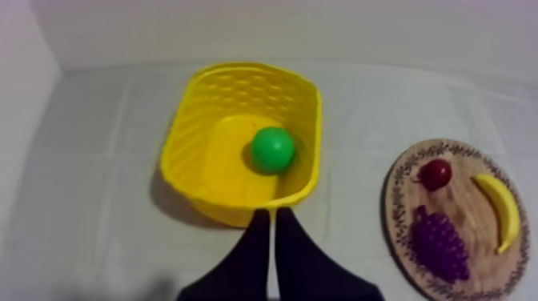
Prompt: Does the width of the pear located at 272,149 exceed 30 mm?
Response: yes

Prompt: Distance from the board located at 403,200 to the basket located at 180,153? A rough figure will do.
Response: As the crow flies, the basket located at 180,153 to the board located at 403,200 is 352 mm.

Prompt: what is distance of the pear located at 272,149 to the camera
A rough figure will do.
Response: The estimated depth of the pear located at 272,149 from the camera is 451 mm.

